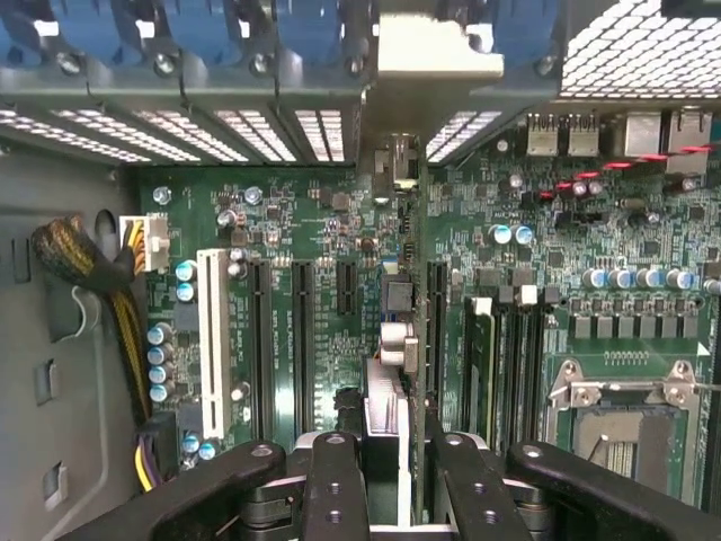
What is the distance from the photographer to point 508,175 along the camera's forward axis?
0.671 ft

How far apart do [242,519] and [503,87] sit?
110mm

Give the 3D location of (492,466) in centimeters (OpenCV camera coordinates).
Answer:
(3.2, 4.5, 10.5)

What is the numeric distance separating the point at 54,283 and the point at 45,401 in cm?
4.1

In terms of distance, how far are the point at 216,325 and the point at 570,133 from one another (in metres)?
0.175

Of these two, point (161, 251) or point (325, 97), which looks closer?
point (325, 97)

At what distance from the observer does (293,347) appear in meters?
0.210

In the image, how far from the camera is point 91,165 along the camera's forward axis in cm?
17.5

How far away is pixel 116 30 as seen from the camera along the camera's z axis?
0.272 ft

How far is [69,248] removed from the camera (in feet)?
0.452

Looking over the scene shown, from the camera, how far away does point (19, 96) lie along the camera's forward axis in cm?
9.7

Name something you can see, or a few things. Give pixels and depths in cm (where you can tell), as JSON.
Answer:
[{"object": "empty processor socket", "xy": [631, 418], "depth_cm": 21.5}, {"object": "gpu", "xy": [390, 388]}]

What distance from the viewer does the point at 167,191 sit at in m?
0.202

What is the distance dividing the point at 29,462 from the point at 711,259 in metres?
0.293

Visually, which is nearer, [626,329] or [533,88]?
[533,88]

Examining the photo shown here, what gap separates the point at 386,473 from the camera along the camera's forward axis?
0.115 m

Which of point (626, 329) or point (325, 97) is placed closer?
point (325, 97)

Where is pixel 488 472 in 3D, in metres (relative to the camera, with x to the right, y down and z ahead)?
(0.028, 0.042, 0.095)
